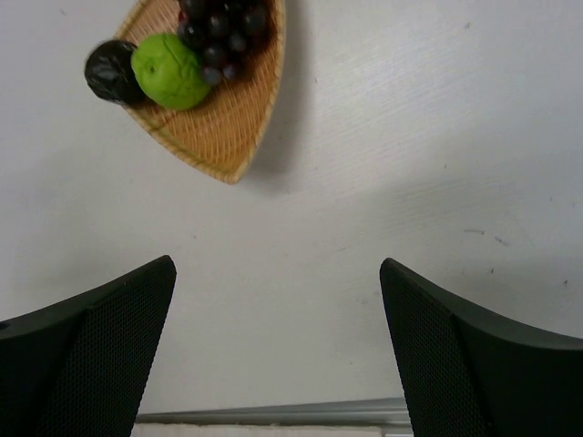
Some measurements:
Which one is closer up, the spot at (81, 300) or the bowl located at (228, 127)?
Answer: The spot at (81, 300)
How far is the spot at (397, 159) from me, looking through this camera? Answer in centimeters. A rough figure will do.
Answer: About 31 cm
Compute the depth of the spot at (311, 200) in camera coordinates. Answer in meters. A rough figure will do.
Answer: About 0.34 m
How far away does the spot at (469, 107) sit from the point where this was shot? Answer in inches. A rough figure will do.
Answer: About 11 in
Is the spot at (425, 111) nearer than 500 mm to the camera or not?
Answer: Yes
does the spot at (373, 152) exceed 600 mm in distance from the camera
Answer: No
